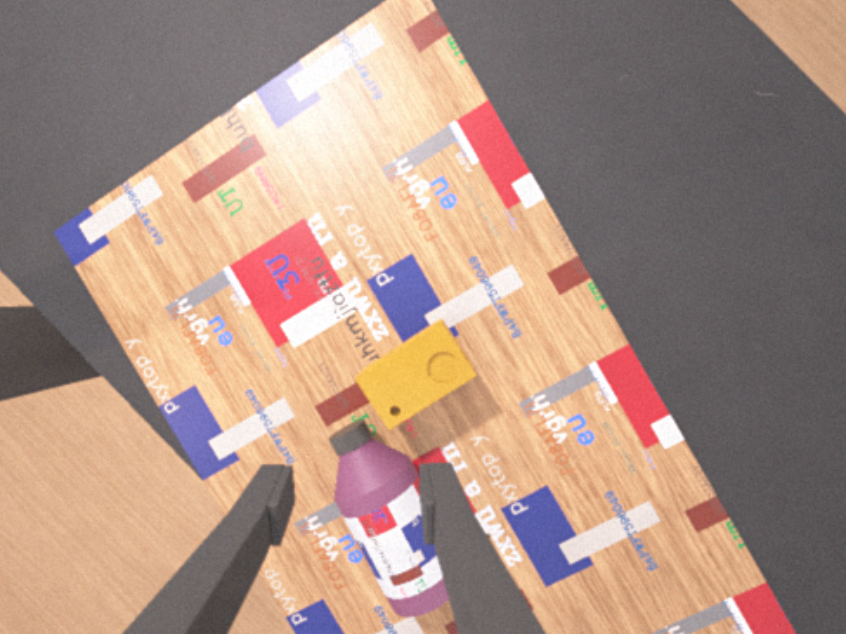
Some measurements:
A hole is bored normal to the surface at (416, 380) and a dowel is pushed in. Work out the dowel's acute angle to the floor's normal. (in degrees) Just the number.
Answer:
0
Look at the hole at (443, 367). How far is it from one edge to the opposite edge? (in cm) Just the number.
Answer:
2.1
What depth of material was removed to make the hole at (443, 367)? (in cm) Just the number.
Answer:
0.4
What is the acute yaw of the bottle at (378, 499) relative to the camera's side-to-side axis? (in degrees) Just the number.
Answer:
62
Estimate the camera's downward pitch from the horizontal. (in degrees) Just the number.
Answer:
86
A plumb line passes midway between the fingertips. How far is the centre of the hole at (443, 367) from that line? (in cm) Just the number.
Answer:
2.3
